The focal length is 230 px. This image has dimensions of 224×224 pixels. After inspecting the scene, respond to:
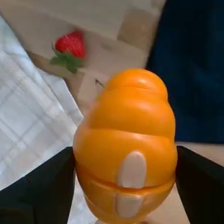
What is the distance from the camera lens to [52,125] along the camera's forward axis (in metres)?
0.246

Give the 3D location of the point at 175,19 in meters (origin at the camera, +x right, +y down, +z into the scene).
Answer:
(0.062, -0.091, 0.231)

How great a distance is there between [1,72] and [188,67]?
19.2 cm

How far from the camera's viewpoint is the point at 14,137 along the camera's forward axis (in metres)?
0.262

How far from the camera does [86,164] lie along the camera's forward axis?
8.9cm

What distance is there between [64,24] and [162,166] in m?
0.217

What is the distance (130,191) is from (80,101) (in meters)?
0.187

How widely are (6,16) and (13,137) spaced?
0.136 meters

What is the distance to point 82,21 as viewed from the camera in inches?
10.01

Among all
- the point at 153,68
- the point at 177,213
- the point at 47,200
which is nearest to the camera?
the point at 47,200

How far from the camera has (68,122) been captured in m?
0.250

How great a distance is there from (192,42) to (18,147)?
217 millimetres

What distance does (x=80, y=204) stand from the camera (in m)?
0.259

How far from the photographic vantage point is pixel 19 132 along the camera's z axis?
257 mm

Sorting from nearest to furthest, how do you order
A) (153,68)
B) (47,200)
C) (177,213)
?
(47,200) → (153,68) → (177,213)

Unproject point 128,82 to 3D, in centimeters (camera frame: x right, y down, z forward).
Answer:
(0.7, -1.2, 9.4)

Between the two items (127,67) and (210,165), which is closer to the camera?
(210,165)

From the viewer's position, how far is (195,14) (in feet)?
0.722

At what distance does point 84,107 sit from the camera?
26.5 cm

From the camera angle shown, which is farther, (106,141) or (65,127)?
(65,127)

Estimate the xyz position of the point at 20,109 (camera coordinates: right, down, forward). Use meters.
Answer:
(-0.097, -0.002, 0.246)

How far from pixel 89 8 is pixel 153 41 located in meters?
0.077

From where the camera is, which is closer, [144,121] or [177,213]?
[144,121]
